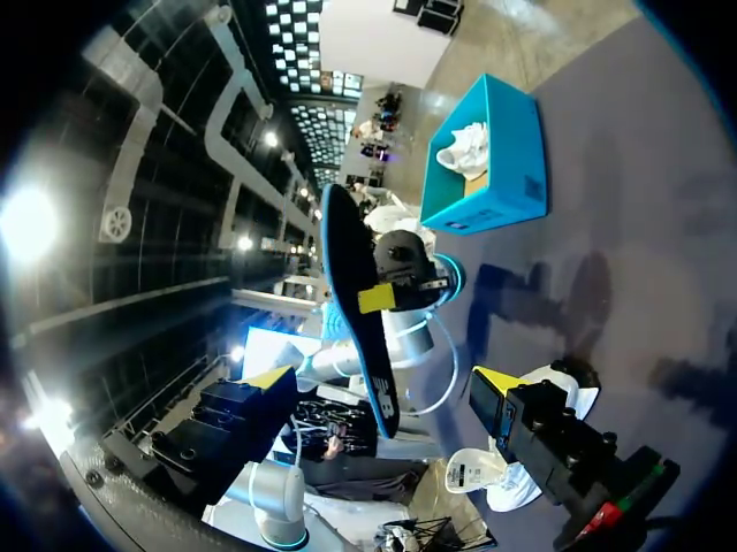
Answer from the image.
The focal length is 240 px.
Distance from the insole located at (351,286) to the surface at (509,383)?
0.16 metres
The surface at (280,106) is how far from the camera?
5.51 metres
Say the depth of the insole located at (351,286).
0.22 metres
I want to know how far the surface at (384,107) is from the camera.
5.69 metres
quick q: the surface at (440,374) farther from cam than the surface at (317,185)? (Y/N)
N
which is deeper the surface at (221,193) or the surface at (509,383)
the surface at (221,193)
